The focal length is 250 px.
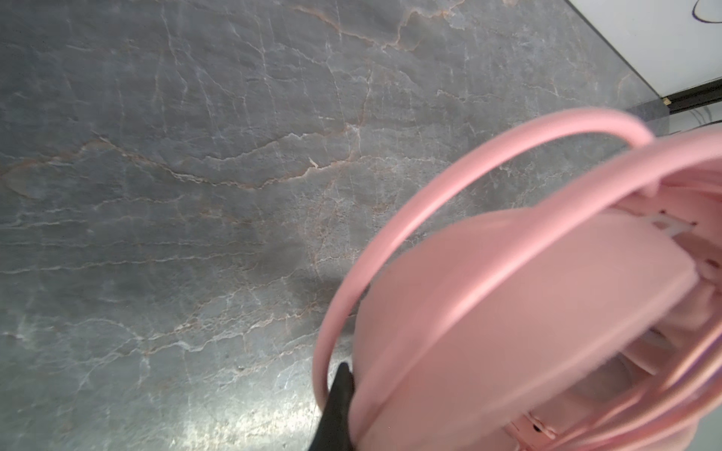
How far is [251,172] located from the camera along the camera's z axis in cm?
14.6

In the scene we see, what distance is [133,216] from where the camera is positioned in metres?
0.122

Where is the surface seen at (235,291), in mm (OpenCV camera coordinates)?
(-70, 33, 142)

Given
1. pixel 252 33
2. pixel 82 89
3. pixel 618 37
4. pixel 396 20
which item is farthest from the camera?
pixel 618 37

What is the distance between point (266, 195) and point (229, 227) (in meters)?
0.027

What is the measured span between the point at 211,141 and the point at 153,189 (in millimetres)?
36

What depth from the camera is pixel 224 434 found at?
139mm

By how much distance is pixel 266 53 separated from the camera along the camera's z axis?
0.496 feet

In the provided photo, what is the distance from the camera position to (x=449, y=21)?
221mm

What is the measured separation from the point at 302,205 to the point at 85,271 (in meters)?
0.105

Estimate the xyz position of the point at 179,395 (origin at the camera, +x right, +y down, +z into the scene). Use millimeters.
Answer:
(-92, 80, 130)

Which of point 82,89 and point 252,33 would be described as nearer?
point 82,89

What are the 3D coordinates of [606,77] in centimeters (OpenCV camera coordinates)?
(35.8, -20.6, 36.2)

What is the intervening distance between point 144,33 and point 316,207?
0.386 feet

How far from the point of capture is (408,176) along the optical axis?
0.650 ft

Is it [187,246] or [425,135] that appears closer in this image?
[187,246]

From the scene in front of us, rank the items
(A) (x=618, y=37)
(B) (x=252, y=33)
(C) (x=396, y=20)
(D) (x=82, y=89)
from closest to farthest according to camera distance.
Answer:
(D) (x=82, y=89)
(B) (x=252, y=33)
(C) (x=396, y=20)
(A) (x=618, y=37)

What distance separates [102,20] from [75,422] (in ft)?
0.566

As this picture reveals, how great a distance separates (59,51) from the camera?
0.365 ft

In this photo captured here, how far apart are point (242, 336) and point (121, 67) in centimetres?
14.0

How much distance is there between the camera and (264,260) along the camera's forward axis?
14.9 cm

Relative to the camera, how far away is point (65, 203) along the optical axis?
0.112m

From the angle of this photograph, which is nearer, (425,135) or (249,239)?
(249,239)
